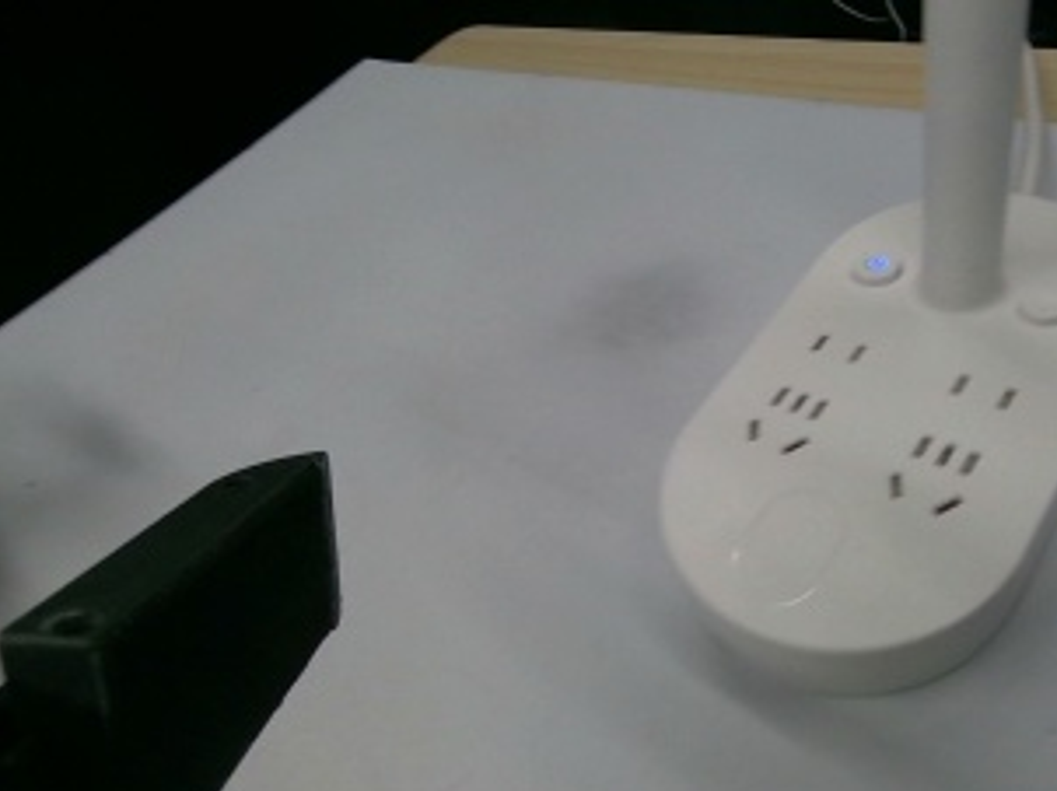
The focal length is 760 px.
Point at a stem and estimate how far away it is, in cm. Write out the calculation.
Position in the image: (971, 159)
Opposite edges: (927, 154), (1011, 156)
Size in pixels = √((1011 − 927)² + (156 − 154)²) = 84 px
Actual size ≈ 2.0 cm
Depth = focal length × actual size / size in pixels = 760 × 2.0 / 84 = 18.1 cm
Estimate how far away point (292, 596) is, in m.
0.08
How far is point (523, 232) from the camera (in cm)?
38.1
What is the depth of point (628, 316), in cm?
31.6
